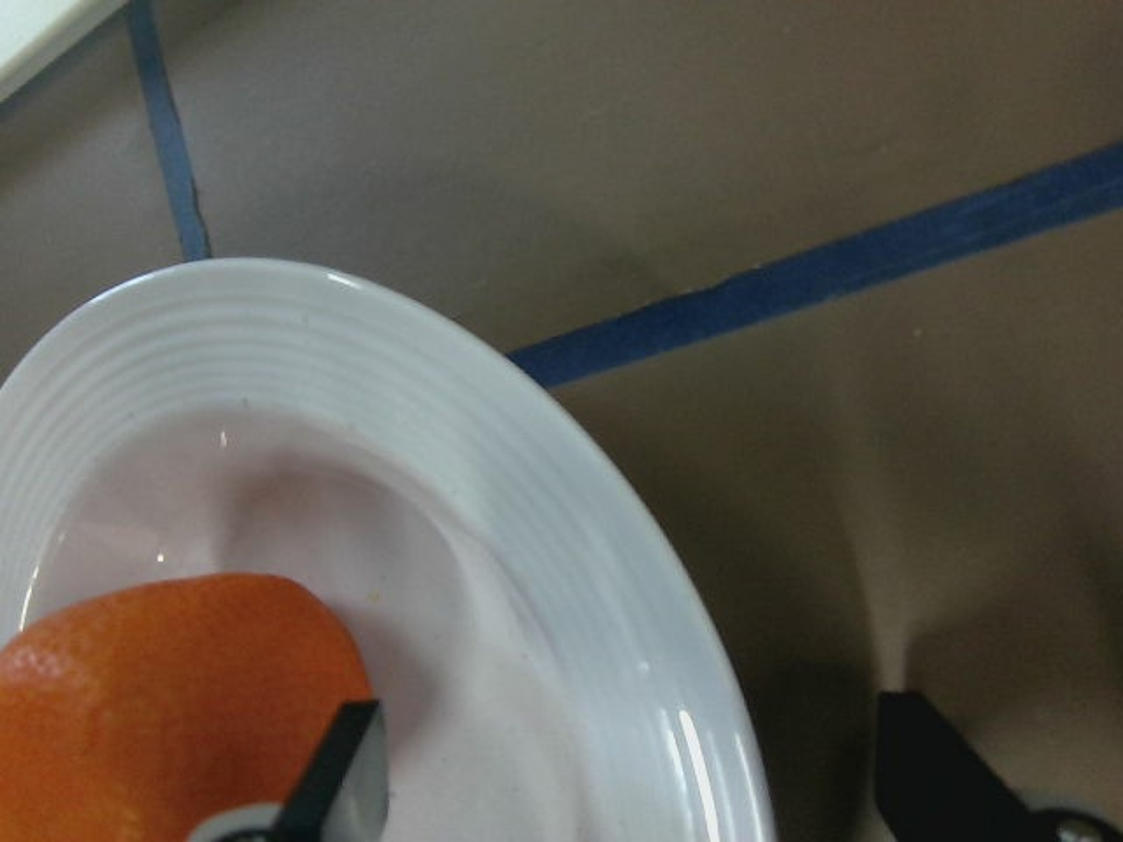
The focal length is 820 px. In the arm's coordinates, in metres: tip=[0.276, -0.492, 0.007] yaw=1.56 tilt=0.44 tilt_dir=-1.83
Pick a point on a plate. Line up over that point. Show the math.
Plate: at (274, 416)
Spot straight below the gripper: (625, 714)
Gap right in the picture ~ -0.072 m
Gap up in the picture ~ 0.060 m
Picture right, in the arm's axes = (cos(yaw), sin(yaw)) = (cos(1.56), sin(1.56)) = (0.011, 1.000)
Picture up, in the arm's axes = (-sin(yaw), cos(yaw)) = (-1.000, 0.011)
Move = gap right * picture right + gap up * picture up = -0.072 * (0.011, 1.000) + 0.060 * (-1.000, 0.011) = (-0.061, -0.071) m
New position = tip + move = (0.276, -0.492) + (-0.061, -0.071) = (0.215, -0.563) m
Distance to move = sqrt((-0.061)**2 + (-0.071)**2) = 0.094 m
Lined up before moving (within 0.02 m)? 0.094 >= 0.02, so no
